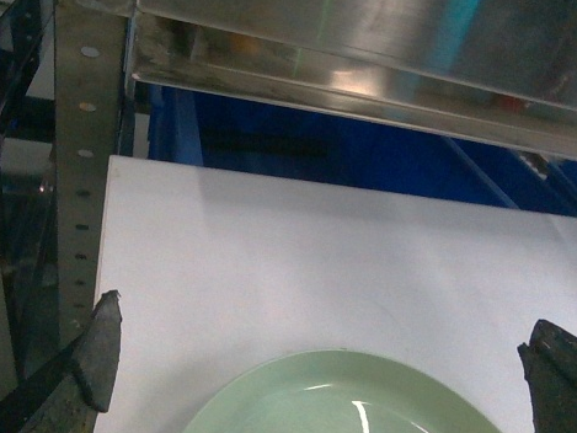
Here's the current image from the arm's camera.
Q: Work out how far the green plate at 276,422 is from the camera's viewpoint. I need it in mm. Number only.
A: 217
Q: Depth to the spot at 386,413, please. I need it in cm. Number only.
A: 24.0
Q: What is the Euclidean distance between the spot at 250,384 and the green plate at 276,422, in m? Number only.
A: 0.022
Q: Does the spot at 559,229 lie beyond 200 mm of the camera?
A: yes
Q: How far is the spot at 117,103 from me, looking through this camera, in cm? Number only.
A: 40.6
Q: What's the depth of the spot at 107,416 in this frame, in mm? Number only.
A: 201
